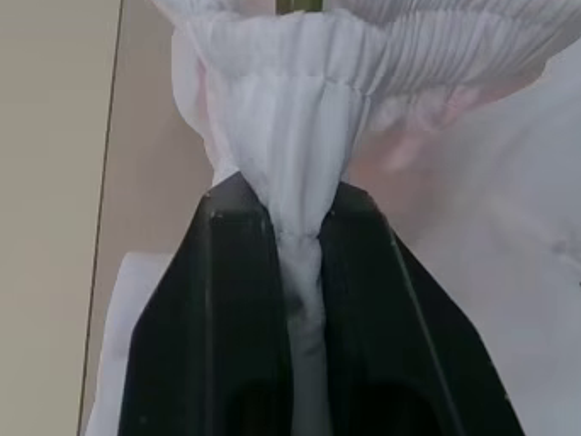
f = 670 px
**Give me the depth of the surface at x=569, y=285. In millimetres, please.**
229 millimeters.

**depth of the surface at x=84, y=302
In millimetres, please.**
299 millimeters.

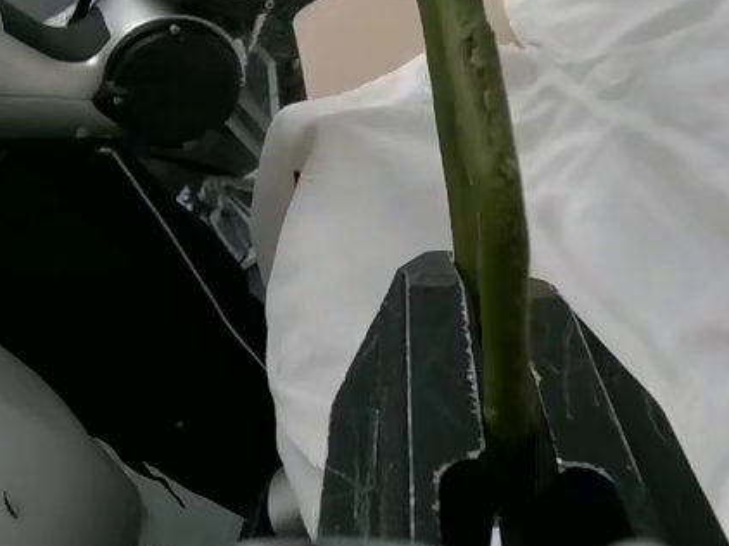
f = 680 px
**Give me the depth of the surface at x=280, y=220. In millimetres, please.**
382 millimeters.

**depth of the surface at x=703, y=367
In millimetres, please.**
201 millimeters.

